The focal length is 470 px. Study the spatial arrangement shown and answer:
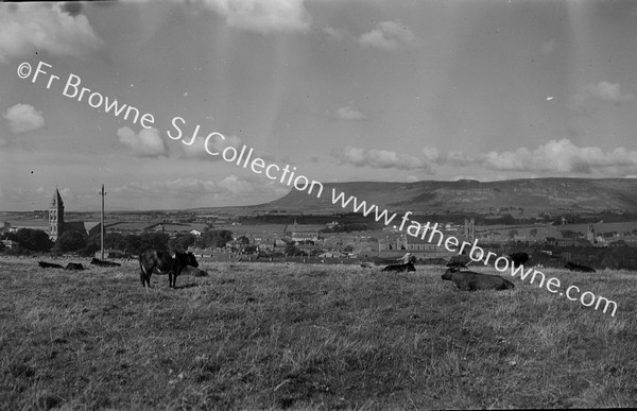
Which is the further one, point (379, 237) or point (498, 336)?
point (379, 237)

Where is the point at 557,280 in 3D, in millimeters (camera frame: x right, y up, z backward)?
(6975, -2196, -13695)

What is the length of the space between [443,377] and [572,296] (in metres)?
7.24

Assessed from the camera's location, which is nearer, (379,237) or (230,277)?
(230,277)

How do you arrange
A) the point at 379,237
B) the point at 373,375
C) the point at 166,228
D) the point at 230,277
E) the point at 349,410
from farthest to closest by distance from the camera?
the point at 379,237, the point at 166,228, the point at 230,277, the point at 373,375, the point at 349,410

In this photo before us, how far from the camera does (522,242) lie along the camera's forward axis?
2822 centimetres

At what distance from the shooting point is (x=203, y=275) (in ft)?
49.8

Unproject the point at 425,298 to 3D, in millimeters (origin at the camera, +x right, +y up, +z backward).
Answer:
(2401, -2102, -10578)

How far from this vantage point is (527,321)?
8.27m

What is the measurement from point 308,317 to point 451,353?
2.91 m

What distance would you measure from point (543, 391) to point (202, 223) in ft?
45.5

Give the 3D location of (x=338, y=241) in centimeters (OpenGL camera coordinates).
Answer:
(99, -182, -2367)

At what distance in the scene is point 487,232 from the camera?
2752cm

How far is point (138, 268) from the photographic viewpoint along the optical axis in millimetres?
18484

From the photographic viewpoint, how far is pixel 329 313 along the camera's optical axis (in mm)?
8727

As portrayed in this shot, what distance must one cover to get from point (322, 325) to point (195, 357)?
242cm

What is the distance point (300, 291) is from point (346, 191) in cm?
553

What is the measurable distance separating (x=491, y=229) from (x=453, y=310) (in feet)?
65.6

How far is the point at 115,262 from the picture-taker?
826 inches

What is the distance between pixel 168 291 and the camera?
1143 centimetres

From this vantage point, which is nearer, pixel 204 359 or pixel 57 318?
pixel 204 359

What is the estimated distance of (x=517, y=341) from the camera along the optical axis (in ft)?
23.0

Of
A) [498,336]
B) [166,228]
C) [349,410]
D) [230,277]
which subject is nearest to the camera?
[349,410]
